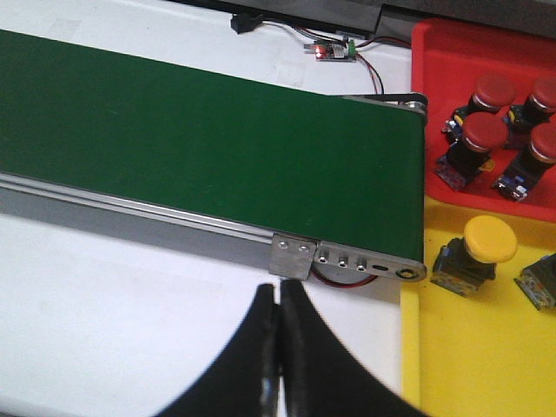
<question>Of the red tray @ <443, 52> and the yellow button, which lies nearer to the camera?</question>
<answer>The yellow button</answer>
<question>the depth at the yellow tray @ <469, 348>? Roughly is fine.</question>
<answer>Roughly 13 in</answer>
